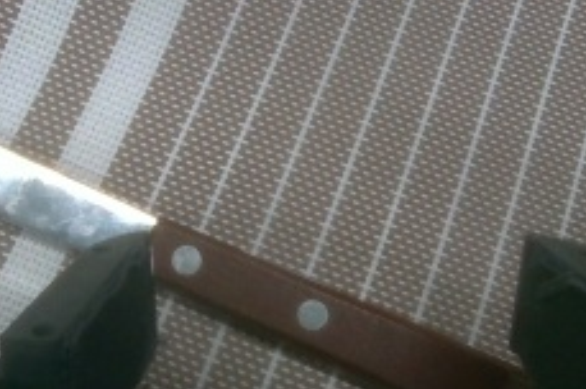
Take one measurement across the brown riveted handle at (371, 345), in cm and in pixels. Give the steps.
Actual span ≈ 1.4 cm
Endpoints: (358, 374), (388, 312)
Apparent span = √((388 − 358)² + (374 − 312)²) = 69 px
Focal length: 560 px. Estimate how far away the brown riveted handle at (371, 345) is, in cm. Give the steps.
Depth = focal length × actual span / apparent span = 560 × 1.4 / 69 = 11.4 cm
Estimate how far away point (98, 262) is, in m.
0.084
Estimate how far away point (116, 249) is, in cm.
8.8
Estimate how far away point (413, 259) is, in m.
0.130
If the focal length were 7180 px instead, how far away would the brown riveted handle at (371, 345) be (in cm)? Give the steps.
Depth = focal length × actual span / apparent span = 7180 × 1.4 / 69 = 145.7 cm
